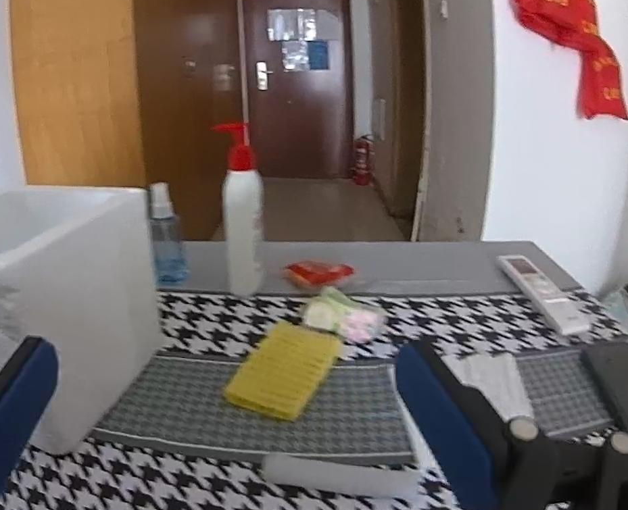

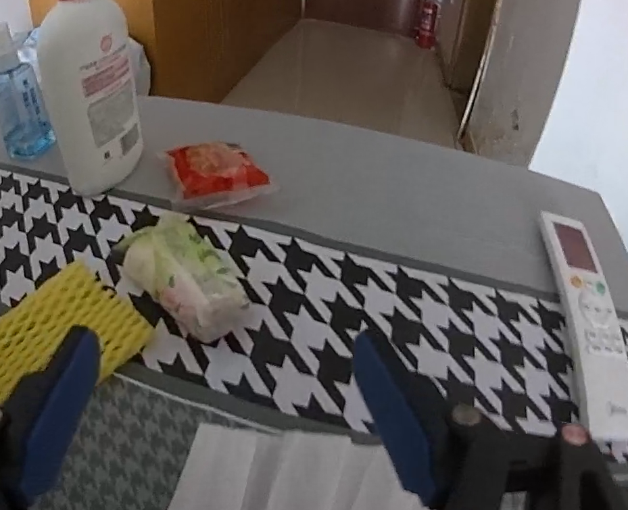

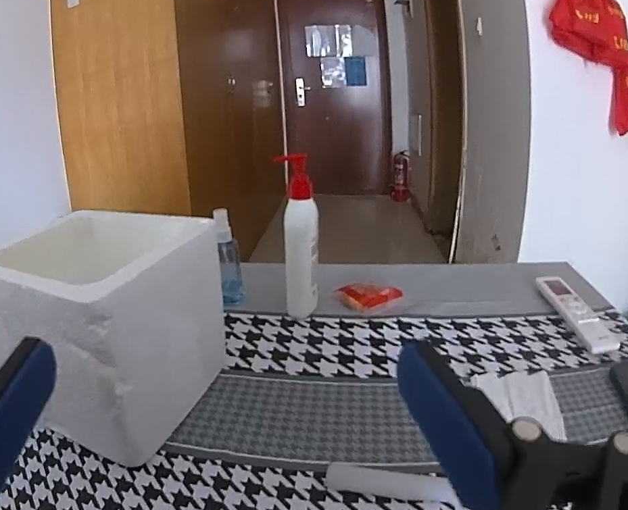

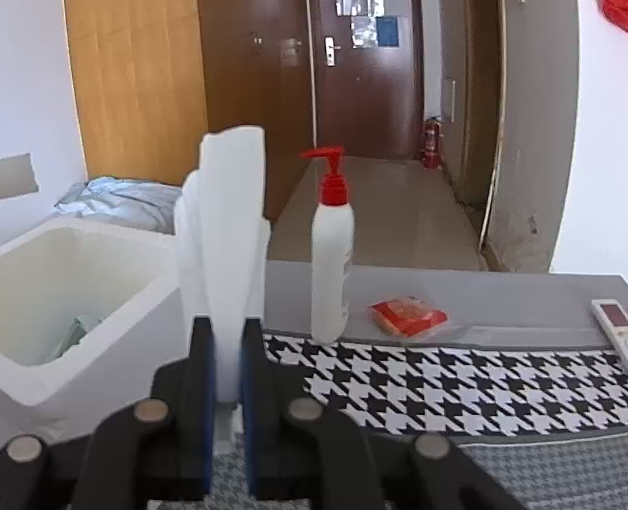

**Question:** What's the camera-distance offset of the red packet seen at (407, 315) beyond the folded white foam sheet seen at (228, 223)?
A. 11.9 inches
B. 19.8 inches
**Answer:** A

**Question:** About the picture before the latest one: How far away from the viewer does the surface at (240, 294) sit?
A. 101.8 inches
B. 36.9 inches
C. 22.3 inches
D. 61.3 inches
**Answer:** C

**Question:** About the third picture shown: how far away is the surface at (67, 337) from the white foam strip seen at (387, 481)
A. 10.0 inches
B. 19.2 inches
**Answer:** A

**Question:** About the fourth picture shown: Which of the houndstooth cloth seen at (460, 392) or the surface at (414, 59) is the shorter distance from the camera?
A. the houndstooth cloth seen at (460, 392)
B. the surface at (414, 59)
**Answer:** A

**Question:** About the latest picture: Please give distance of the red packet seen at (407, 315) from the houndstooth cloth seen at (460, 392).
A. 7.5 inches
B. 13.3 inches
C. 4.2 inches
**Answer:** C

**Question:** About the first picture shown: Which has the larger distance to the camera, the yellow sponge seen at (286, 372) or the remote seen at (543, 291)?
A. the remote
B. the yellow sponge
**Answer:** A

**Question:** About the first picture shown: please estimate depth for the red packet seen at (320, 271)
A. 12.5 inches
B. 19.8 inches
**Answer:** B

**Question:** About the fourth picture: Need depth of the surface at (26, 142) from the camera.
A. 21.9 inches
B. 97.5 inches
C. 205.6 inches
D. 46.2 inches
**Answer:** D

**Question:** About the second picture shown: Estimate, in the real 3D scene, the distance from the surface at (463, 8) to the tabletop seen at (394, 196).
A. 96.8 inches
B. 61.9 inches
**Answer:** A

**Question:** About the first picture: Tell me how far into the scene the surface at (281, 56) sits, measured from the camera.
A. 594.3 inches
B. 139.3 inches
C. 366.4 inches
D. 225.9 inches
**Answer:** B

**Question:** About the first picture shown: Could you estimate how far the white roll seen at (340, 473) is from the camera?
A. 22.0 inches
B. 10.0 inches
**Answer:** B

